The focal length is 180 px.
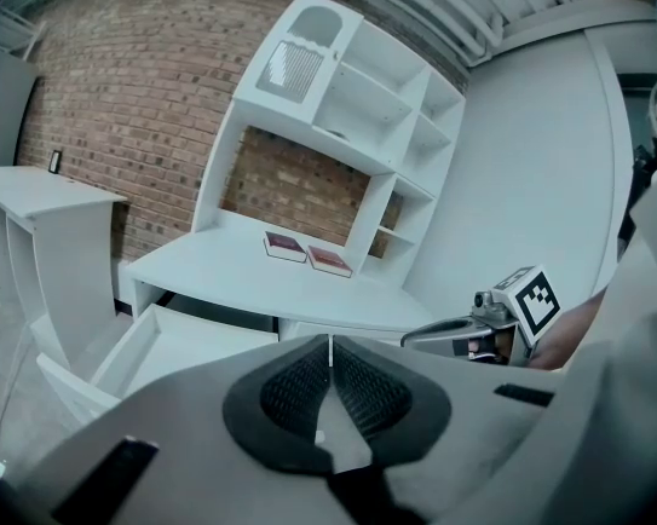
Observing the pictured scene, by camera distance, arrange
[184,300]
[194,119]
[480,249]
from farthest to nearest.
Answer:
[480,249] → [194,119] → [184,300]

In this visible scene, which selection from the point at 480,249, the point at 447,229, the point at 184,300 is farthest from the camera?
the point at 447,229

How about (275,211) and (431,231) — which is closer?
(275,211)

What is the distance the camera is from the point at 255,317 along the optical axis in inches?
20.95

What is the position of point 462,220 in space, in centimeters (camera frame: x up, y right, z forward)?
(25.3, 85.5, 99.2)

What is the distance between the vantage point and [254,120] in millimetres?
625

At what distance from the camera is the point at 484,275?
0.82 meters

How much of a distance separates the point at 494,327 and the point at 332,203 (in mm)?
949

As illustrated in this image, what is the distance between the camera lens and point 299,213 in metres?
0.97

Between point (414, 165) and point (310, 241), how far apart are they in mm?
790

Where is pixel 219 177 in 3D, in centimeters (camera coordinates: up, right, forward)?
(34.6, -45.4, 64.9)

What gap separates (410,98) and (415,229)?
69.1 centimetres

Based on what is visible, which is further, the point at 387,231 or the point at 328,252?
the point at 328,252

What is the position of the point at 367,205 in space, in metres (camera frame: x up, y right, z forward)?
(0.296, 0.200, 0.905)

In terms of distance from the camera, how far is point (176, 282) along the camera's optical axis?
12.59 inches

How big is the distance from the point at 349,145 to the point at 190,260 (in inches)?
26.34

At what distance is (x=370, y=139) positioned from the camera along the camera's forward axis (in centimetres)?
86.4

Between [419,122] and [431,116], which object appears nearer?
[419,122]

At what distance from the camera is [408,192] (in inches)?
35.93

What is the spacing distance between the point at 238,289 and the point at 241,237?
431 millimetres

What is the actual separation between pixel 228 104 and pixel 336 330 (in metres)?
1.12

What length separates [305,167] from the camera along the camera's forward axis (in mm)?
891

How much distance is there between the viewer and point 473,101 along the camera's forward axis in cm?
88.5
